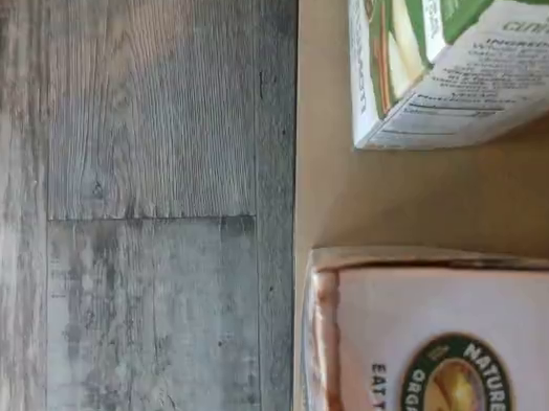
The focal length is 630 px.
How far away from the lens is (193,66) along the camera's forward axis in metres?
0.411

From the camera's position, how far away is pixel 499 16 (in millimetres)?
133

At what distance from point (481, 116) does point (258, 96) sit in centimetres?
20.3

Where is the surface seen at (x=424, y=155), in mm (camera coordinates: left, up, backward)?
(-77, 26, -321)

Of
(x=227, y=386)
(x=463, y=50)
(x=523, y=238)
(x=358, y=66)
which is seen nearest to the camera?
(x=463, y=50)

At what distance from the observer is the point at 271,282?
39.8 cm

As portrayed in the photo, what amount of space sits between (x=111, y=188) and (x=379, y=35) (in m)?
0.233

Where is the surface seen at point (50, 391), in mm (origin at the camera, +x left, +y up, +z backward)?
(140, -116, -397)

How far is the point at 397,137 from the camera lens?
0.917 ft

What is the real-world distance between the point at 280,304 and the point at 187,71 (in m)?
0.161

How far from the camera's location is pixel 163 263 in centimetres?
40.1

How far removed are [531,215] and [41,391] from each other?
0.307 m

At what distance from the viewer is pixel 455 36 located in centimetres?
14.8

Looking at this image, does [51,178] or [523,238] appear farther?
[51,178]

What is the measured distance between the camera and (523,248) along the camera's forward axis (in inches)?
12.46

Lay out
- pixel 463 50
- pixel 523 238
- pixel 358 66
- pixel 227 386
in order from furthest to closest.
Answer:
pixel 227 386 → pixel 523 238 → pixel 358 66 → pixel 463 50

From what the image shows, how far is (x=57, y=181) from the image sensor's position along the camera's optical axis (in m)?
0.407

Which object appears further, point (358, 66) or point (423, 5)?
point (358, 66)

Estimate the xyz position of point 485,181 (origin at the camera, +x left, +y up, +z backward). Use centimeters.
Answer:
(-10.7, 1.2, -31.9)

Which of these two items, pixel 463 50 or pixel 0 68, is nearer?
pixel 463 50

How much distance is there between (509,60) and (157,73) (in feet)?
0.949

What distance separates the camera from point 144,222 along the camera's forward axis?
40.4 cm
